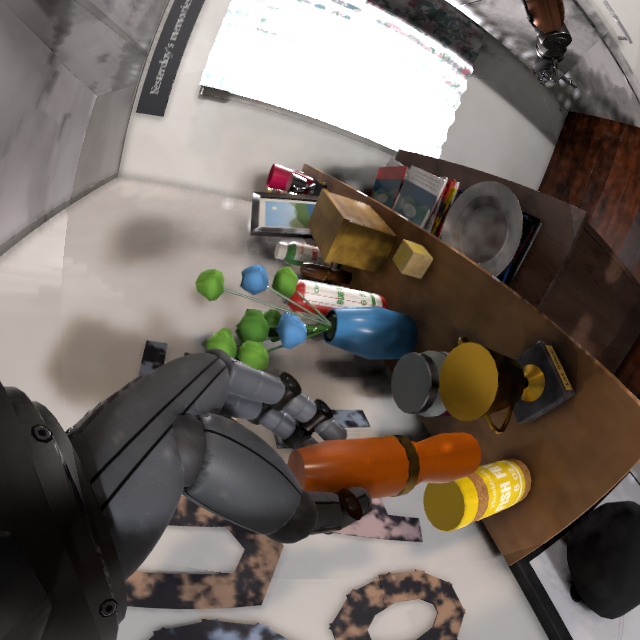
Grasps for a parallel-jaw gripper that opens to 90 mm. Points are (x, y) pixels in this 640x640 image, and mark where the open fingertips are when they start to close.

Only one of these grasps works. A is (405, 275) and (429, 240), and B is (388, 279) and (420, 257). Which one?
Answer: A

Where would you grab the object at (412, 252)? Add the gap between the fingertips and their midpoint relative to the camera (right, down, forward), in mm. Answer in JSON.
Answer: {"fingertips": [[412, 283], [429, 242]], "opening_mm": 68, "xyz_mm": [153, -86, 479]}

